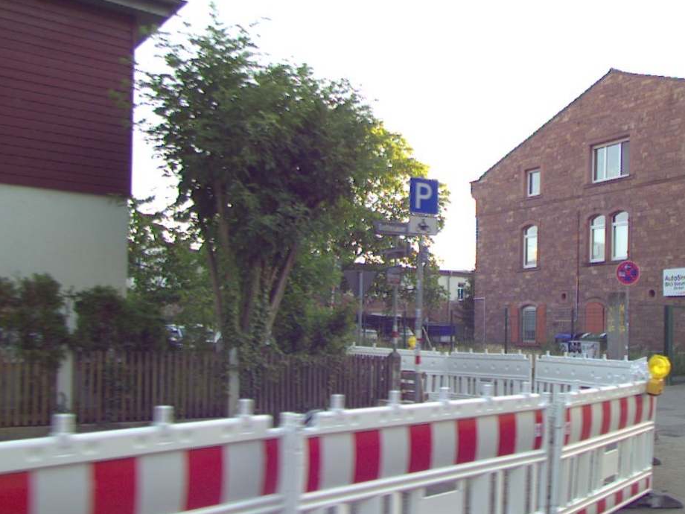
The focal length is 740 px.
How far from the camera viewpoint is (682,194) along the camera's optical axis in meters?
28.2

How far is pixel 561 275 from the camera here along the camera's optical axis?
33504 mm

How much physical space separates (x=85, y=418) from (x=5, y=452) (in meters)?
1.10

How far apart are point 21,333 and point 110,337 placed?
3.30 feet

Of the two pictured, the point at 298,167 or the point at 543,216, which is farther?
the point at 543,216

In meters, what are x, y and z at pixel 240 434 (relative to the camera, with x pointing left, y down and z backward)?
(1.37, 2.30, -9.87)

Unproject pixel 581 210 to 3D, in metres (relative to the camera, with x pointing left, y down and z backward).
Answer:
(-10.67, -1.98, -32.71)

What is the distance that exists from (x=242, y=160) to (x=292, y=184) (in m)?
1.23

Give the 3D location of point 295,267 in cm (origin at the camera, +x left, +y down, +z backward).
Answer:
(83, 20, -1352)

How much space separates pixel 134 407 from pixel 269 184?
3364mm

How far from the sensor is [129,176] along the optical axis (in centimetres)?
1123

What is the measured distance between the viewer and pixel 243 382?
10.2 m

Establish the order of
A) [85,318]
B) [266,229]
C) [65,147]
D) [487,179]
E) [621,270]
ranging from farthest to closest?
[487,179], [621,270], [65,147], [266,229], [85,318]

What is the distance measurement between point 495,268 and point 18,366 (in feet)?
102

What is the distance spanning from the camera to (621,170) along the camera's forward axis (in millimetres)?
31373

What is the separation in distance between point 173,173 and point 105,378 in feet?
9.67

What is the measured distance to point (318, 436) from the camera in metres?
10.2

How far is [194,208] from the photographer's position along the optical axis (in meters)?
10.4

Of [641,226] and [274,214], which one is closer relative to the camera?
[274,214]

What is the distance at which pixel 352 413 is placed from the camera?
11139 millimetres

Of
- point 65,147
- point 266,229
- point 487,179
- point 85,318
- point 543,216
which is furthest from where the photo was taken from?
point 487,179

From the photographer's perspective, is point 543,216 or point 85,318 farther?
point 543,216

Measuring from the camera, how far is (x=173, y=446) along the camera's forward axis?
8850mm
